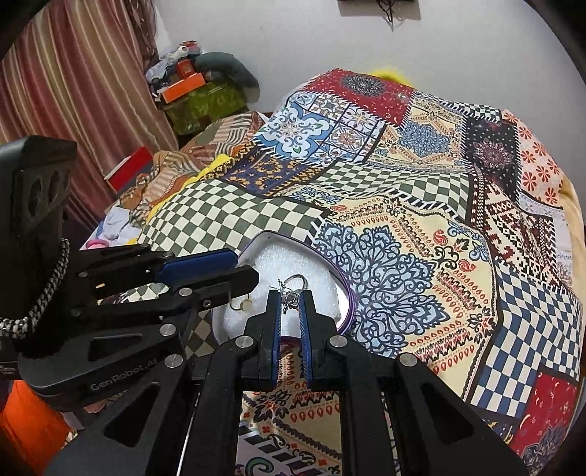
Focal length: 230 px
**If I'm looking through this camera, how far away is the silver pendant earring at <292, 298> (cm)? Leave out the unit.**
14.8

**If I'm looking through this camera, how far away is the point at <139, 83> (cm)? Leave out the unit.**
110.9

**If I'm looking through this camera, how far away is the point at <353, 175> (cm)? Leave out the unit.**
29.7

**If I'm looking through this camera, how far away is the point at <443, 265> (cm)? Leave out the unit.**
15.5

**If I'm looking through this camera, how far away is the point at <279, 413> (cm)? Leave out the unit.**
10.6

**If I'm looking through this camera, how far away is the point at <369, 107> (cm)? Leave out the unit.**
39.6

